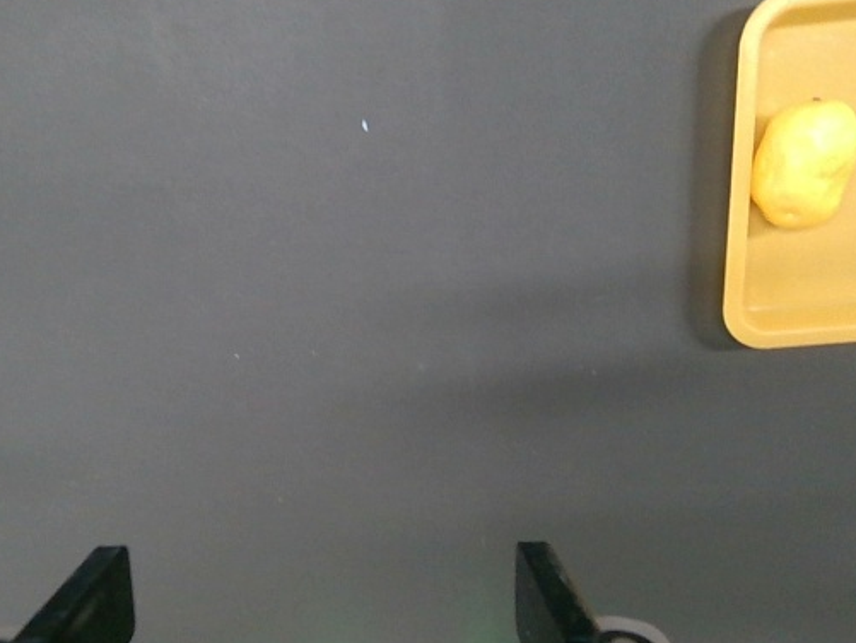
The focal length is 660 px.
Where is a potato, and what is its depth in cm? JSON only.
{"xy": [805, 165], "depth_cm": 46.3}
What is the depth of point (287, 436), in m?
0.588
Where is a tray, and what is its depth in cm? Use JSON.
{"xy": [841, 288], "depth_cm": 53.3}
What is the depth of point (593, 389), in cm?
56.6
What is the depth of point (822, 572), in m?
0.609
